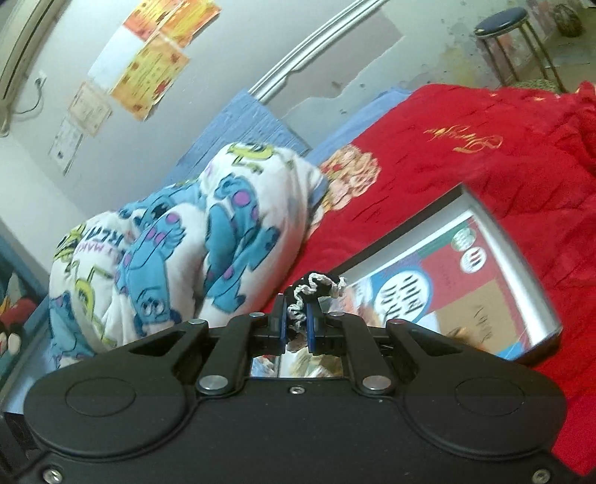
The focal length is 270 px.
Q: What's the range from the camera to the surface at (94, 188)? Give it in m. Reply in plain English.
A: Close to 1.218 m.
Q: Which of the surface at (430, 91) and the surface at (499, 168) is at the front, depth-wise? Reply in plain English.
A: The surface at (499, 168) is closer.
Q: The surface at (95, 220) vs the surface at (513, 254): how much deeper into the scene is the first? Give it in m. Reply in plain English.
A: 0.498 m behind.
